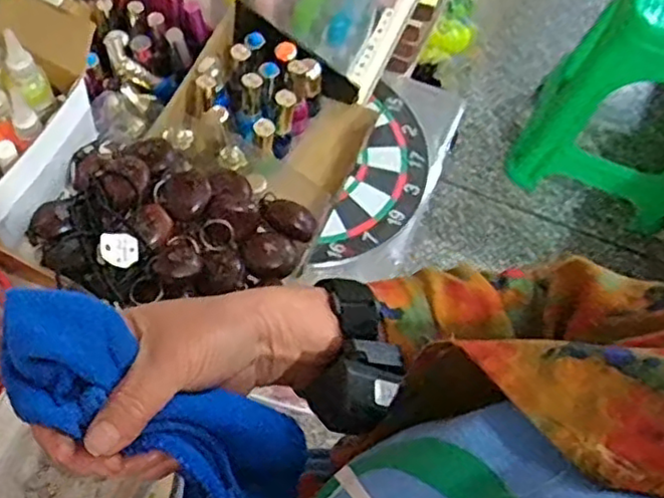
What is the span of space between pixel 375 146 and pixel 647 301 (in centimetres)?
66.9

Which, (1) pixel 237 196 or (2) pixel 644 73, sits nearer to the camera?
(1) pixel 237 196

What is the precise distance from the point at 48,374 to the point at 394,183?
74.0 centimetres

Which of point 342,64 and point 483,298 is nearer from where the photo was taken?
point 483,298

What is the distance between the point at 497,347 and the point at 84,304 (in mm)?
181

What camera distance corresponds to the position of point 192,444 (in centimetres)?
31.4

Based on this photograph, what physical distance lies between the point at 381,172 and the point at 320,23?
0.276 meters

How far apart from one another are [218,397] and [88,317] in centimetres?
7.5

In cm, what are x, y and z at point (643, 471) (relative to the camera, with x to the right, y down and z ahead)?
(10.5, 7.8, 25.2)

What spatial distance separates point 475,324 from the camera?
38.8cm

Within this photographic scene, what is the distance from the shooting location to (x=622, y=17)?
57.17 inches

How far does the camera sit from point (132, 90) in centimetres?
69.8

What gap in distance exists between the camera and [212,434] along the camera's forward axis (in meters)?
0.319

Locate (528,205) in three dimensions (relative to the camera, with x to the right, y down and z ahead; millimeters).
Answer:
(440, -91, 1718)

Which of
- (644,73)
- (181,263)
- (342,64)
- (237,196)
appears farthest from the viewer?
(644,73)

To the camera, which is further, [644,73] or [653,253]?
[653,253]

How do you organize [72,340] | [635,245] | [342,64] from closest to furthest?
[72,340] < [342,64] < [635,245]

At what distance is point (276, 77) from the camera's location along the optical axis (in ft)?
2.310

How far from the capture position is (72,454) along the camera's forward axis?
28.0 cm

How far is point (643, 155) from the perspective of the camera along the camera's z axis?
1.957 meters

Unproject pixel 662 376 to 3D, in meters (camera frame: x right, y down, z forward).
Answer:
(0.115, 0.047, 0.266)

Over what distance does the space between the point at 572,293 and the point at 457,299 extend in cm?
5.7

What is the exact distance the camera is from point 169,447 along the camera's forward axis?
0.303 m
